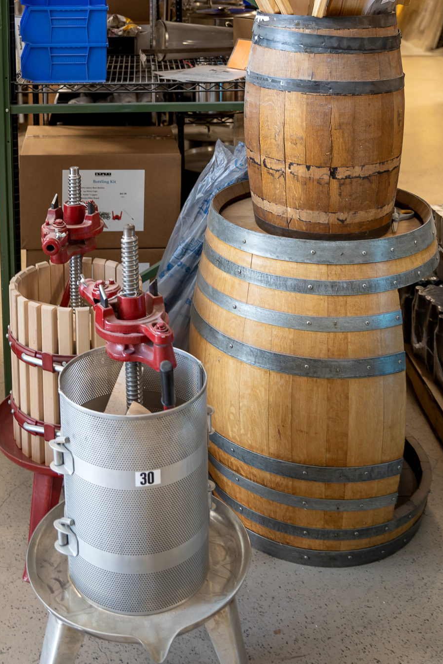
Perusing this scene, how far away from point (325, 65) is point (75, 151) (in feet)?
4.57

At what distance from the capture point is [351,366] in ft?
7.31

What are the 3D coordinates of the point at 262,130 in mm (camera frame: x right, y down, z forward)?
(103, -511, 2293)

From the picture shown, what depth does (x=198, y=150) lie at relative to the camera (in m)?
5.64

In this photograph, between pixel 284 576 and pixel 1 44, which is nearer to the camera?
pixel 284 576

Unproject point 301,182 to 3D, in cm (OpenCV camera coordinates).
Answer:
(20, -37, 227)

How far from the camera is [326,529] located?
2.41 metres

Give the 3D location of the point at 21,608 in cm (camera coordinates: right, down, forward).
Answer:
(-50, 69, 231)

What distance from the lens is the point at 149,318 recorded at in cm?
176

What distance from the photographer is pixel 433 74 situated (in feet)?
38.9

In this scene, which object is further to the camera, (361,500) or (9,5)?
(9,5)

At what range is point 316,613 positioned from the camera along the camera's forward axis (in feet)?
7.59

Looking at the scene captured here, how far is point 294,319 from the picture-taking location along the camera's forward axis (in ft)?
7.32

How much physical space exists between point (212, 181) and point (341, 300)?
3.34 feet

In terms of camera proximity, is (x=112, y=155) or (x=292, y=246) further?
(x=112, y=155)

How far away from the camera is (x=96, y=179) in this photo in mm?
3311

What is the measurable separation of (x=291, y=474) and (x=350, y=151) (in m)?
0.82

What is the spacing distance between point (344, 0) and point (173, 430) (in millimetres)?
1136

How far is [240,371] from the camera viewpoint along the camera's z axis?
91.5 inches

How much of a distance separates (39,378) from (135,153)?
1.21 metres

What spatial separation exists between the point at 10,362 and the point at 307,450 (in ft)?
4.82
